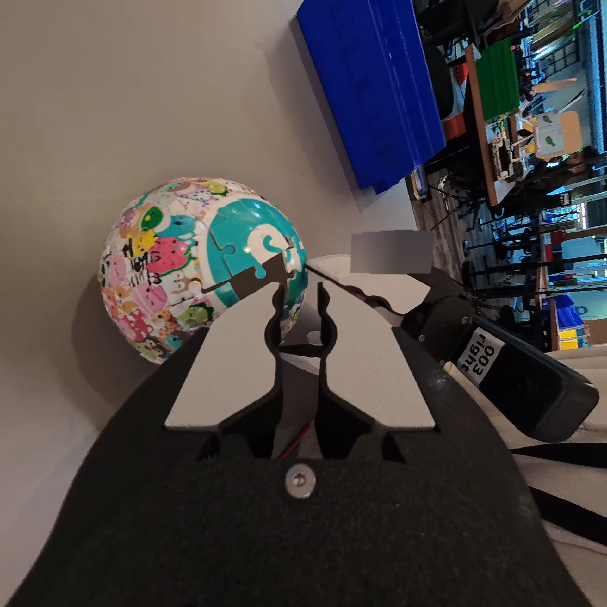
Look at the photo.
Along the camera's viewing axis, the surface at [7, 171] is 6.3 inches out.
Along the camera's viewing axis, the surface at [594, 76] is 158.0 inches out.
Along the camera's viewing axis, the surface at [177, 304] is 4.6 inches out.
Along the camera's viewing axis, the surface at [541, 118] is 73.7 inches out.
